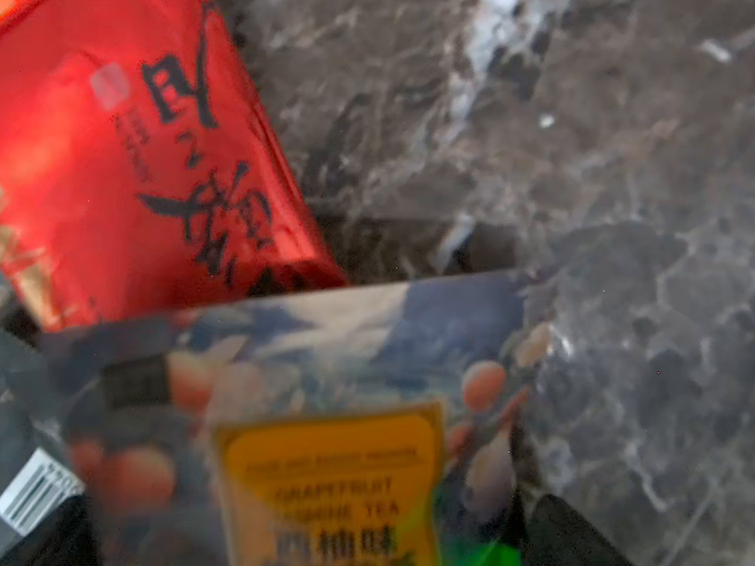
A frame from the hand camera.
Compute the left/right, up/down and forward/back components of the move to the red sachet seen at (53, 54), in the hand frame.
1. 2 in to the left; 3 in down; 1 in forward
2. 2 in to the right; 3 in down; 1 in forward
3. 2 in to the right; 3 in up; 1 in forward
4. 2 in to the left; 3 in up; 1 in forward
4
